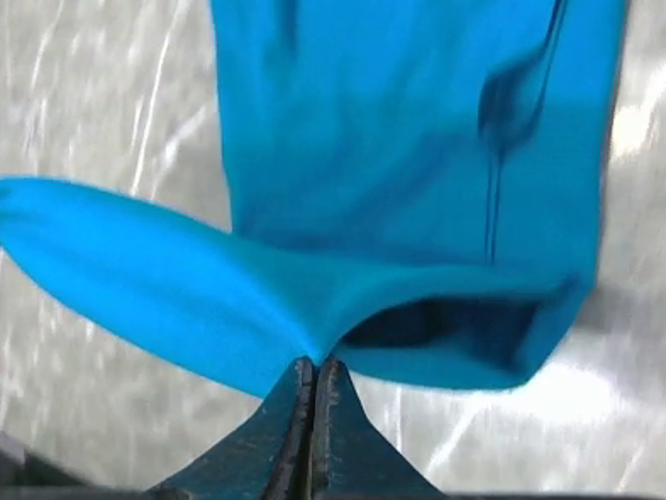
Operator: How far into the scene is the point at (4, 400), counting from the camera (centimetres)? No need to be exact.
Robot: 59 centimetres
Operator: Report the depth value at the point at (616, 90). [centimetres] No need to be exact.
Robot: 29 centimetres
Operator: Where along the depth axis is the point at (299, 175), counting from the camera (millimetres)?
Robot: 375 millimetres
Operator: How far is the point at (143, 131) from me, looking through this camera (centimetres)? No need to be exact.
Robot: 46 centimetres
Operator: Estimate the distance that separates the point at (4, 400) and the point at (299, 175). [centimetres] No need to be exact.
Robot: 39 centimetres
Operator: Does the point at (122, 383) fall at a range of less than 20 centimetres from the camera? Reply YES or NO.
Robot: NO
